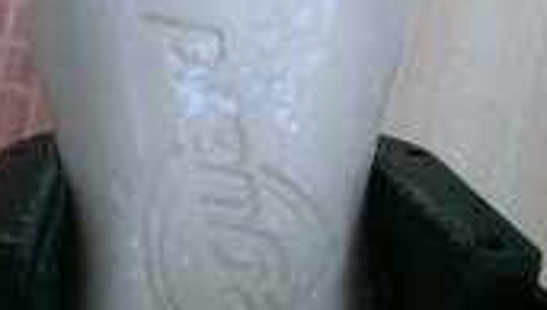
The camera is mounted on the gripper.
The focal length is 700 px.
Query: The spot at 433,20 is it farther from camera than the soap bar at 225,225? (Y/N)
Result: Y
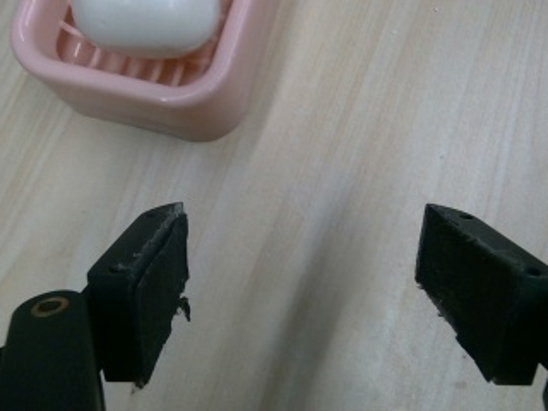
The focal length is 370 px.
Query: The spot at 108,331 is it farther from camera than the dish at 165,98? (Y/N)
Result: N
